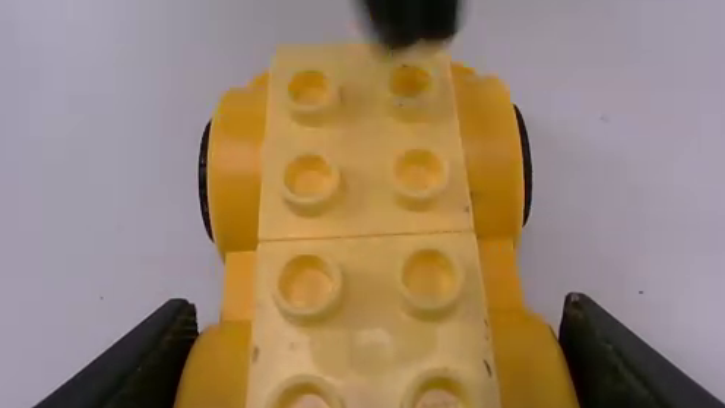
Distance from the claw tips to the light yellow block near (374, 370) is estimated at 2.3 cm.
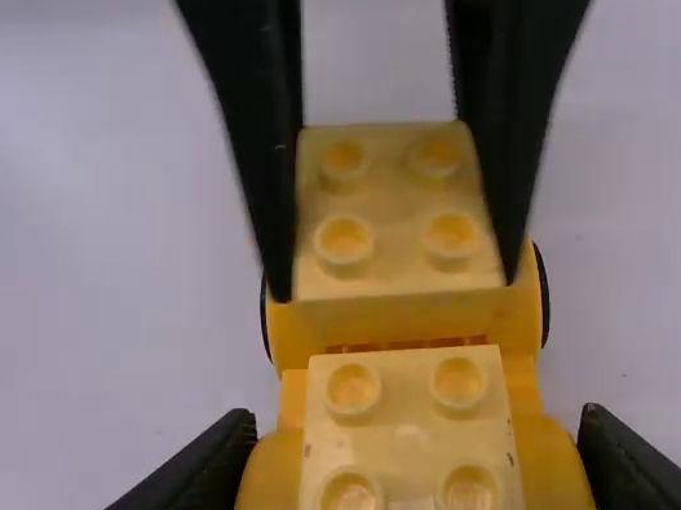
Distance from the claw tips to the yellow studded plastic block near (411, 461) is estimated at 2.4 cm.
